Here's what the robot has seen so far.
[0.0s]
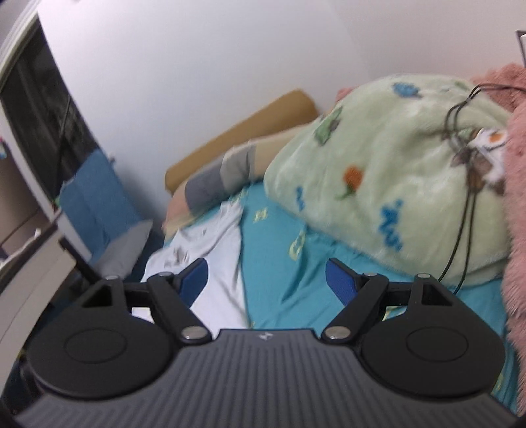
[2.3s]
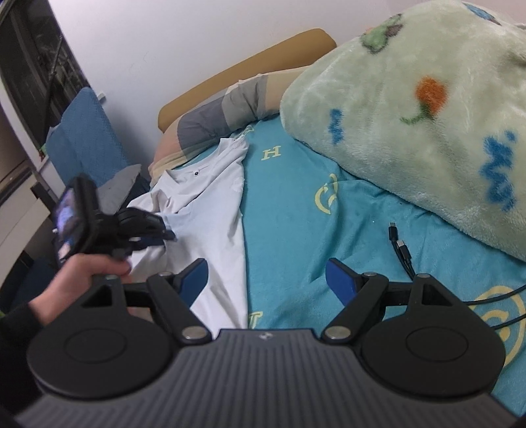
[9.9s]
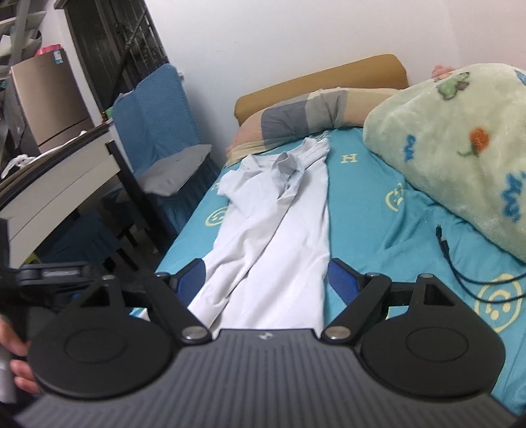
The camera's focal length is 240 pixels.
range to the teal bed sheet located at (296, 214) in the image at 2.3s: 33.1 centimeters
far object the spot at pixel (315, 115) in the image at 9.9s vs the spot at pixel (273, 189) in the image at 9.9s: the spot at pixel (315, 115) in the image at 9.9s
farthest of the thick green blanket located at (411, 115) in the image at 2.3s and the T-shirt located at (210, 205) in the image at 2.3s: the T-shirt
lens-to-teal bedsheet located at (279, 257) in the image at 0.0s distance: 48.9 centimeters
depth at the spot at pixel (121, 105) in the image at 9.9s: 131.2 centimeters
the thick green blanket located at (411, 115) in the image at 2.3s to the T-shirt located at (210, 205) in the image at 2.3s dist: 32.8 centimeters
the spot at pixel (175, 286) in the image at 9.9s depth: 9.3 centimeters
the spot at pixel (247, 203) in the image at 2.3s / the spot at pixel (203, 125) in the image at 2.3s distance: 41.0 centimeters
